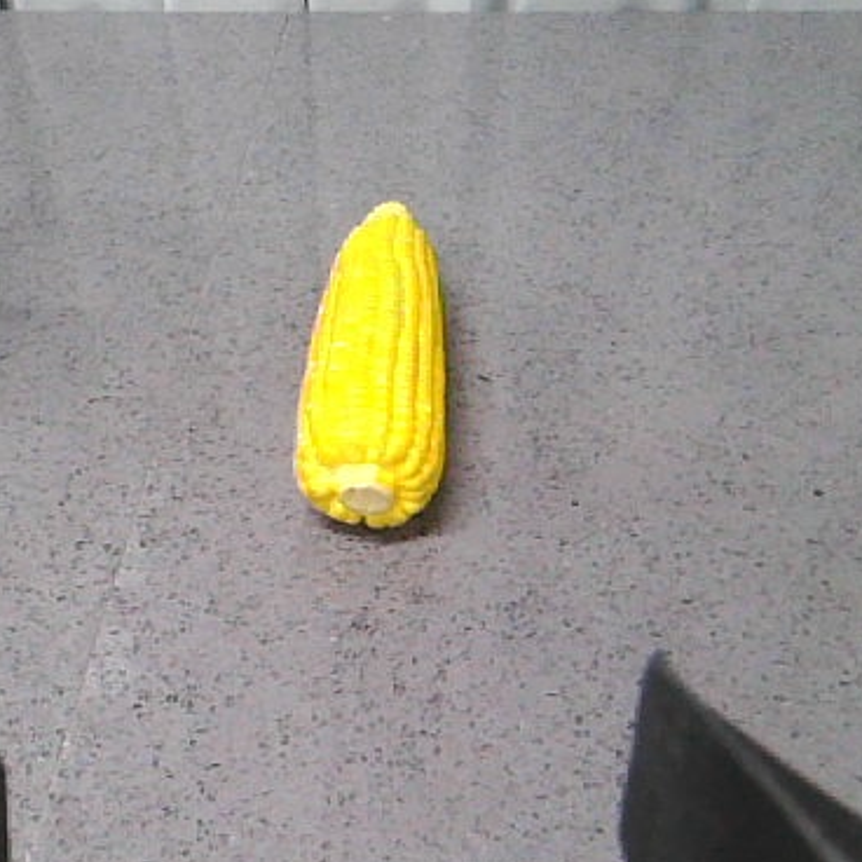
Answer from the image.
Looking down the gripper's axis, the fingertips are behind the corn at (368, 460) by 25.6 cm.
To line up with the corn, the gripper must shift right.
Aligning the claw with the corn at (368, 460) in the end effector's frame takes 2.2 cm to the right and 5.7 cm down.
